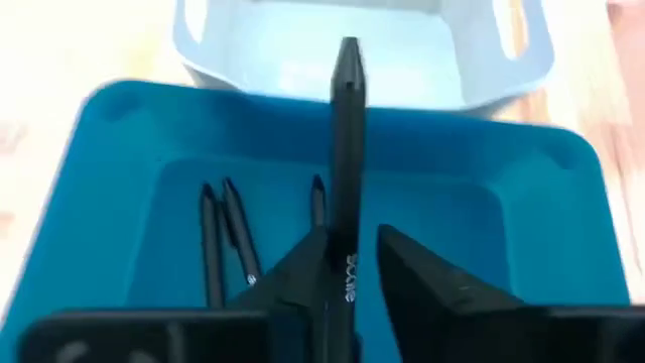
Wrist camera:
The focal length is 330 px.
If you scatter-plot the objects' pixel coordinates on matplotlib's default y-up axes without inverting them, which of the black pen at (347,141) or the barrel at (347,287) is plotted lower? Return JSON.
=> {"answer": "the black pen"}
Say someone nudges the blue tray at (111,182) straight toward the middle of the picture. Would it slide right or left? Return JSON.
=> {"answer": "right"}
